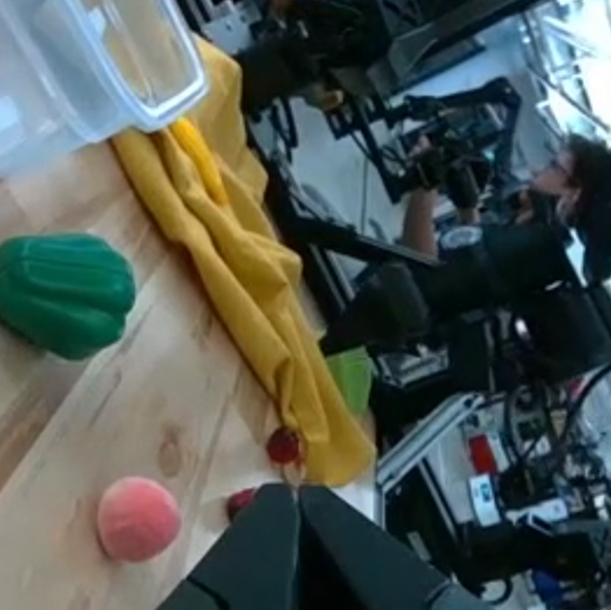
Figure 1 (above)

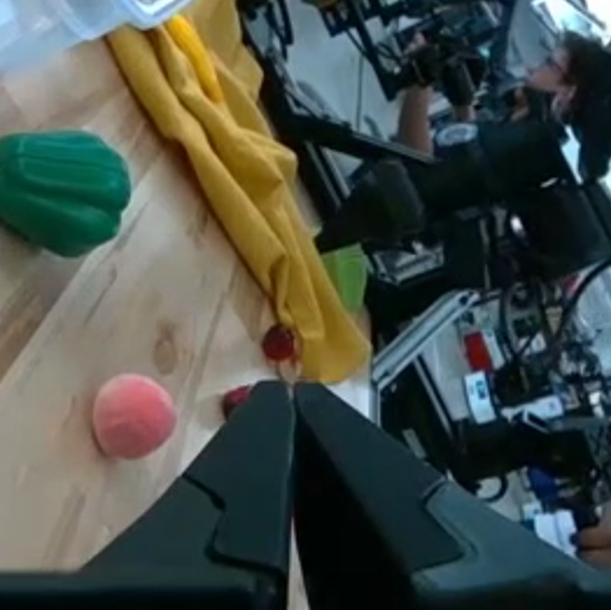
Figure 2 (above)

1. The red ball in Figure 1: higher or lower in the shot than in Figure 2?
lower
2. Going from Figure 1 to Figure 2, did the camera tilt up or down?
down
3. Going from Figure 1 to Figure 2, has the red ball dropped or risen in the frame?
risen
